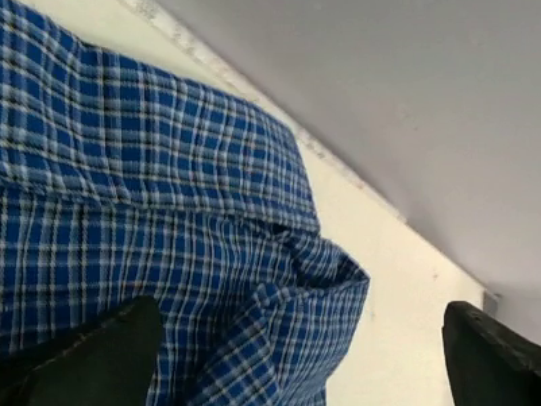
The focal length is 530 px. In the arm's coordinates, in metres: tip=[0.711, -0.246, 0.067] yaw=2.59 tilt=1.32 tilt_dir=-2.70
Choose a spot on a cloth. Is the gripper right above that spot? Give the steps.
Cloth: pixel (300, 314)
Spot straight below the gripper: (213, 309)
Gap right in the image: about 0.024 m
Gap up in the image: about -0.002 m
Image right, in the arm's axes = (cos(yaw), sin(yaw)) = (cos(2.59), sin(2.59)) = (-0.852, 0.524)
Image up, in the arm's axes = (-sin(yaw), cos(yaw)) = (-0.524, -0.852)
Move = gap right * image right + gap up * image up = 0.024 * (-0.852, 0.524) + (-0.002) * (-0.524, -0.852) = (-0.019, 0.014) m
Target = tip + move = (0.711, -0.246) + (-0.019, 0.014) = (0.692, -0.232) m
Length of the move = sqrt((-0.019)^2 + 0.014^2) = 0.024 m
Lined up (within 0.02 m)? 0.024 >= 0.02, so no
